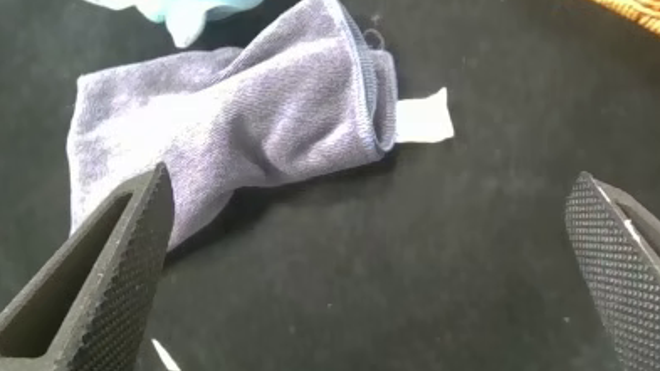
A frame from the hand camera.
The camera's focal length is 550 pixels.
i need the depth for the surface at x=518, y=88 I'd estimate 10.6 in.
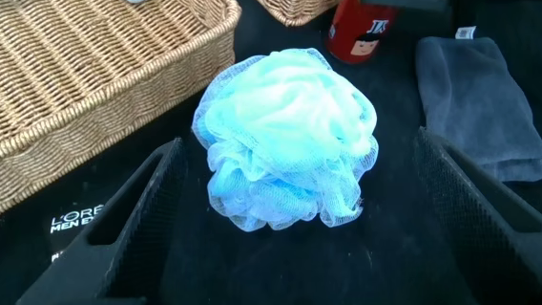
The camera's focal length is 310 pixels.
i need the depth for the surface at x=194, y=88 I'd estimate 11.8 in.
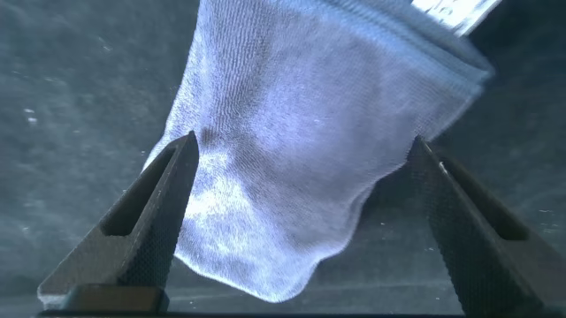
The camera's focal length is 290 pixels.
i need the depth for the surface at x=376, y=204 I'd estimate 6.7 in.
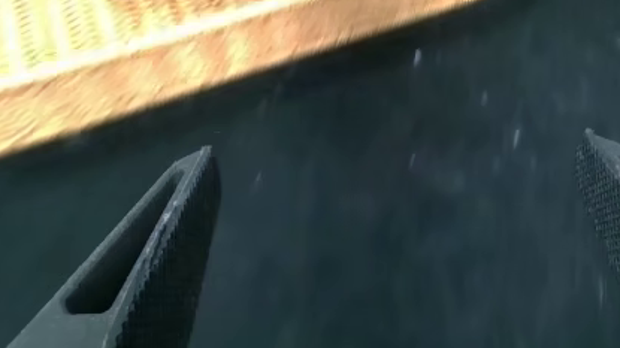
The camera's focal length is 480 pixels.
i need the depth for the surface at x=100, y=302 I'd estimate 3.3 in.
